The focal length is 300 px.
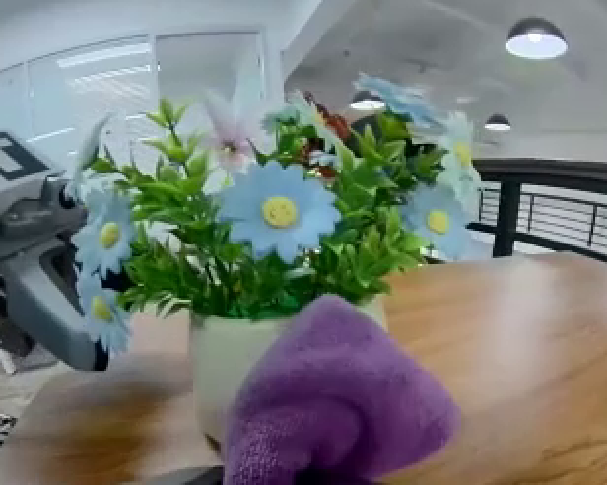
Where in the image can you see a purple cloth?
(322, 407)

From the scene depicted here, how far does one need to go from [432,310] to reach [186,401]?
0.275 meters

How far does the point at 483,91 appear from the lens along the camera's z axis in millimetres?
5359

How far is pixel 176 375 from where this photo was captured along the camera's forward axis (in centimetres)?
20.6

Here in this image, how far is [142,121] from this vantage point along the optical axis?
2.305m

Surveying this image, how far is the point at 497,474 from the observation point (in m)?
0.112

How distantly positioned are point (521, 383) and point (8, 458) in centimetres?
36.7

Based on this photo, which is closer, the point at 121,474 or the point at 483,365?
the point at 121,474

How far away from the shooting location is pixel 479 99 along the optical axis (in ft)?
17.747

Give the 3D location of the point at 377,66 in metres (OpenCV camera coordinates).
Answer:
(1.310, -3.094, 5.111)

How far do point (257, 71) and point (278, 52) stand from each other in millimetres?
260

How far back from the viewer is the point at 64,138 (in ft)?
6.841

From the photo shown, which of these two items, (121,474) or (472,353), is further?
(472,353)

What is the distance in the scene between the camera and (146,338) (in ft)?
0.891

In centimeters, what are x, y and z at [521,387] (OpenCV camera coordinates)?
(16.5, 9.5, 18.1)

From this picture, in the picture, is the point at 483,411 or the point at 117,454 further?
the point at 483,411

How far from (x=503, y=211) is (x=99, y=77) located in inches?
115.37

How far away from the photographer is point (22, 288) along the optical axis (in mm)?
117
